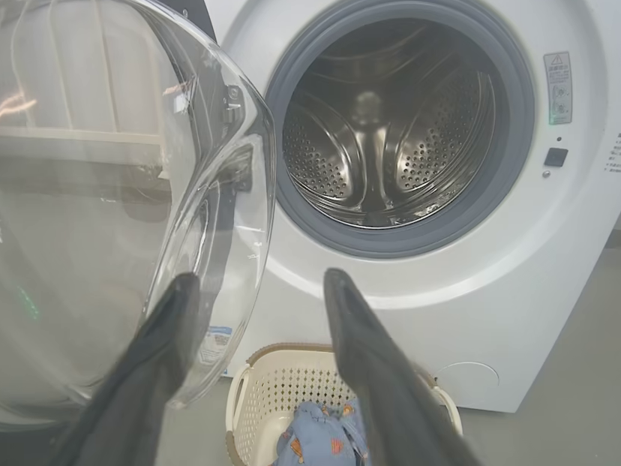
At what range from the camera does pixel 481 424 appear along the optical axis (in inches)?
26.37

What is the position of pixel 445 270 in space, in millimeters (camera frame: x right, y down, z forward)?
(189, 53, 557)

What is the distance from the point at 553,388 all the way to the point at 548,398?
3.2cm

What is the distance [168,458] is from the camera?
546 mm

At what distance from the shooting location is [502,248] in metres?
0.54

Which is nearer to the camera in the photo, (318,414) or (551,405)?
(318,414)

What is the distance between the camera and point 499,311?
0.56 meters

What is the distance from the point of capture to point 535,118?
0.46 m

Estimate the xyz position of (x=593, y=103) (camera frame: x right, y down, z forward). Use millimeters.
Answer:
(316, -146, 436)

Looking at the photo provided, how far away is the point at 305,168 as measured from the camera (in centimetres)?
54.1

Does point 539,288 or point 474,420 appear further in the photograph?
point 474,420

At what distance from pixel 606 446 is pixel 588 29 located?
0.65 metres

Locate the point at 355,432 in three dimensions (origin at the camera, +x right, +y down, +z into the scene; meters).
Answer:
(0.063, 0.288, 0.558)

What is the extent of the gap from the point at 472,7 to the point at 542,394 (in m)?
0.69

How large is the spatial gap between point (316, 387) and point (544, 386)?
1.488 ft

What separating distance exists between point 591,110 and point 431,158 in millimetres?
181

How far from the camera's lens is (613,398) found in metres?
0.75

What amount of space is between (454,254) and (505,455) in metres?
0.35

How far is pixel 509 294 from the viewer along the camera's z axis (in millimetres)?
550

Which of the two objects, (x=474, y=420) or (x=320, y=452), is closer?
(x=320, y=452)

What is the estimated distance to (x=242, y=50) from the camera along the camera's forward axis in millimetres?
426
